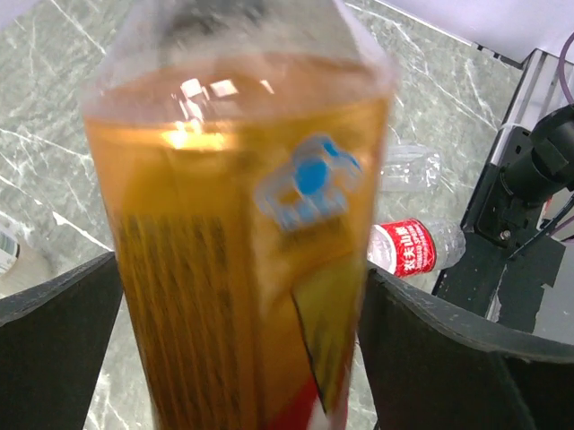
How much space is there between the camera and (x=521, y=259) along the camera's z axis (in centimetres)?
51.1

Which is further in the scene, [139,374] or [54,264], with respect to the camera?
[54,264]

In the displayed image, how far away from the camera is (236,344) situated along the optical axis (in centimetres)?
8.0

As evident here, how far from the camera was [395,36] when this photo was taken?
2.154 ft

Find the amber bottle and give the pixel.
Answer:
[213,197]

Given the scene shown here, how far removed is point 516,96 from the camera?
0.642 meters

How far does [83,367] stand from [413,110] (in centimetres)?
58.0

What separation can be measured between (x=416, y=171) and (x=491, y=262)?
14.8 cm

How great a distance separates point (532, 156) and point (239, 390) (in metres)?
0.521

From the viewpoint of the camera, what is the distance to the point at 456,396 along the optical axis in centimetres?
7.5

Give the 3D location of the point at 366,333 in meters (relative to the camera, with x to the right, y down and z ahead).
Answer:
(0.026, 0.039, 0.129)

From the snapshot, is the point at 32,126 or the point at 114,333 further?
the point at 32,126

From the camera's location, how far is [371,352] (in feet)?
0.405

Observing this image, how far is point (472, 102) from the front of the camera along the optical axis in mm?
621

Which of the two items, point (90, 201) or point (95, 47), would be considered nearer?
point (90, 201)

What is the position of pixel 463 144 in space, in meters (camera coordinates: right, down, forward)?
(0.252, -0.101, 0.582)

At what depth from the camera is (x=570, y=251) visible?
0.531 metres

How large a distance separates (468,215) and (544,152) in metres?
0.113
